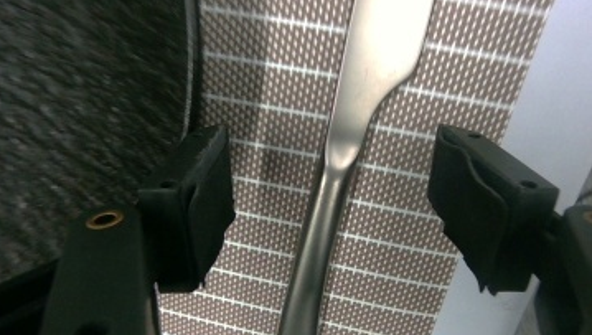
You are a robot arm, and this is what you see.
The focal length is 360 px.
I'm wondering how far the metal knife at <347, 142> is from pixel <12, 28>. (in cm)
10.3 cm
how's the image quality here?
A bit soft and grainy, but usable.
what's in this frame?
A shiny metal utensil that looks like a table knife lies on a brown and white woven-looking surface between two dark gripper fingers.
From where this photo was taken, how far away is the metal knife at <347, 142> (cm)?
11.2 cm
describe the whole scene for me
Two black gripper fingers come in from the left and right, on either side of a silver knife-like utensil. It rests on a brownish patterned surface with rows of pale lines. A dark, textured item with a curved rim fills the upper left, and a plain pale grey surface shows on the right.
